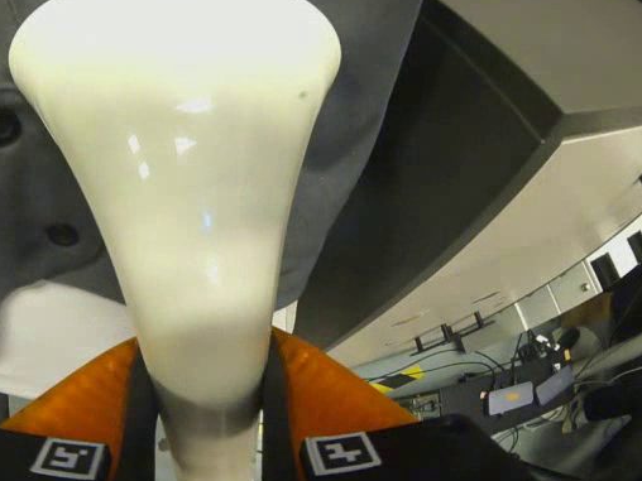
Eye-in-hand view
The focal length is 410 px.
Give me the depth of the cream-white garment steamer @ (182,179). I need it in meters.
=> 0.103 meters
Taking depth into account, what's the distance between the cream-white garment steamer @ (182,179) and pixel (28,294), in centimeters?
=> 19.3 centimeters
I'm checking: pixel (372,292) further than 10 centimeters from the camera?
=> yep
